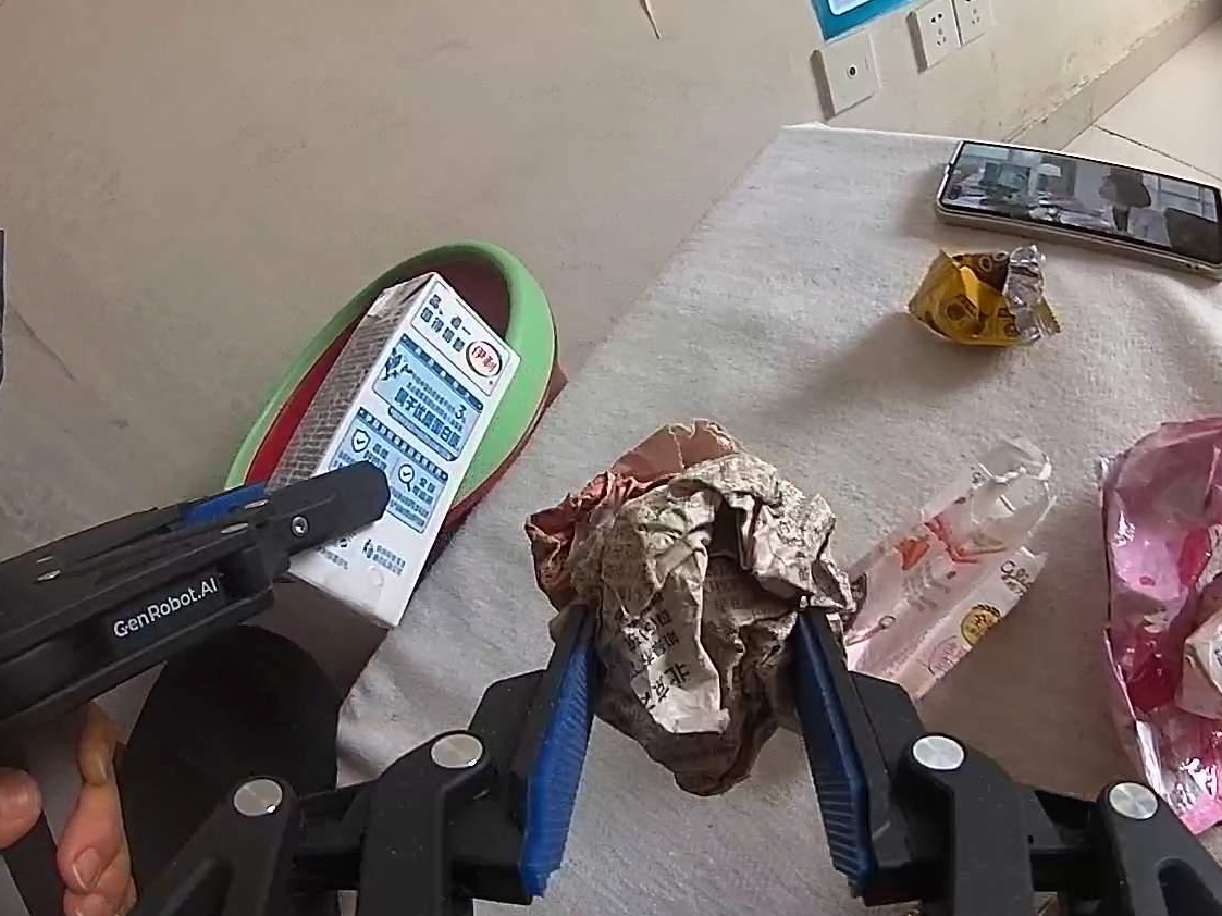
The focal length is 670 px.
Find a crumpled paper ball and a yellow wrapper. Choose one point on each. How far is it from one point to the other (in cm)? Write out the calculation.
Crumpled paper ball: at (703, 602), depth: about 10.5 cm
Yellow wrapper: at (980, 297), depth: about 25.1 cm
Offset across the image: about 14.8 cm
Depth offset = 25.1 - 10.5 = 14.6 cm
Total distance = sqrt(offset across the image^2 + depth offset^2) = sqrt(14.8^2 + 14.6^2) = 20.8 cm
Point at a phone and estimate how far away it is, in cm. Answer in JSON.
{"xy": [1084, 205], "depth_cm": 28.3}
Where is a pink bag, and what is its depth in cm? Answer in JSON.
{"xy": [1193, 602], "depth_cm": 14.9}
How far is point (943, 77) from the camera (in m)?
0.763
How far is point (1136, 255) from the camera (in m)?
0.262
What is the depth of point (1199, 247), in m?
0.244
